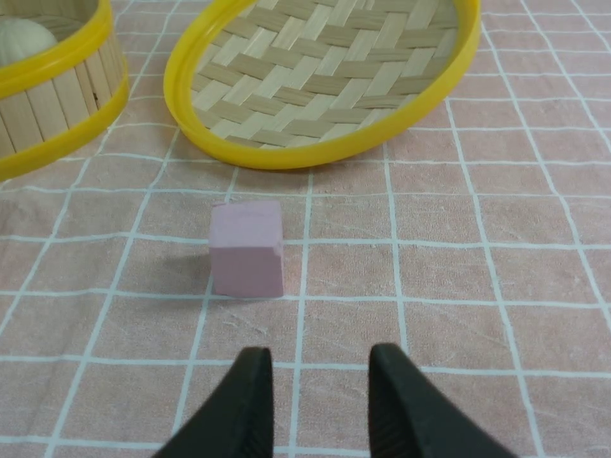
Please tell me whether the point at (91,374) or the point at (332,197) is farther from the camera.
The point at (332,197)
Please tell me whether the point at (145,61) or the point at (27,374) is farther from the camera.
The point at (145,61)
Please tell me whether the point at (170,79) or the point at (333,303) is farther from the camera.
The point at (170,79)
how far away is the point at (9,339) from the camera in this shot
0.273 meters
